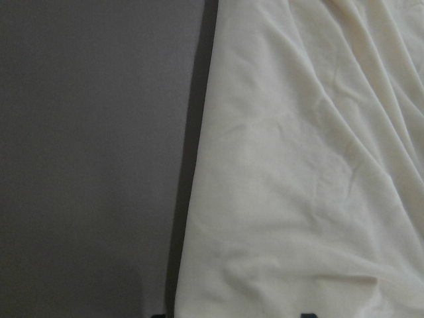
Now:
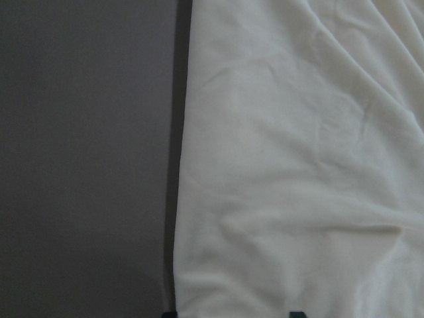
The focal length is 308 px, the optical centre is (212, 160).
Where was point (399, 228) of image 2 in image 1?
[376, 279]
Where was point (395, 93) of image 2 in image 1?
[378, 158]
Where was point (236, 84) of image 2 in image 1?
[249, 139]
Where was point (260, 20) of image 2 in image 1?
[272, 82]
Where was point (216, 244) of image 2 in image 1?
[222, 288]
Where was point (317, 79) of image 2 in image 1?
[316, 140]
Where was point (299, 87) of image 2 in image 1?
[301, 145]
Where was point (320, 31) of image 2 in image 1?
[322, 98]
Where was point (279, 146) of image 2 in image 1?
[282, 198]
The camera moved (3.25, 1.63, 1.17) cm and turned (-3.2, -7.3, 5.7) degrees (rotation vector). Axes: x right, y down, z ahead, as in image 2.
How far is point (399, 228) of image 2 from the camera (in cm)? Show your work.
Match in image 1: (376, 279)
Lens distortion: small
Corrected for the turn = (376, 279) rotated by (3.2, 7.3, -5.7) degrees = (438, 249)
Disparity in x = 438 - 399 = 39 px
Pixels from centre = 438 - 212 = 226 px
Depth = (focal length * move right - pixels from centre * move ahead) / disparity = (308 * 3.25 - 226 * 1.17) / 39 = (1001 - 264.42) / 39 = 736.58 / 39 = 18.9 cm
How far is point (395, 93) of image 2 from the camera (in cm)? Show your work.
Match in image 1: (378, 158)
Lens distortion: small
Corrected for the turn = (378, 158) rotated by (3.2, 7.3, -5.7) degrees = (431, 120)
Disparity in x = 431 - 395 = 36 px
Pixels from centre = 431 - 212 = 219 px
Depth = (focal length * move right - pixels from centre * move ahead) / disparity = (308 * 3.25 - 219 * 1.17) / 36 = (1001 - 256.23) / 36 = 744.77 / 36 = 20.7 cm
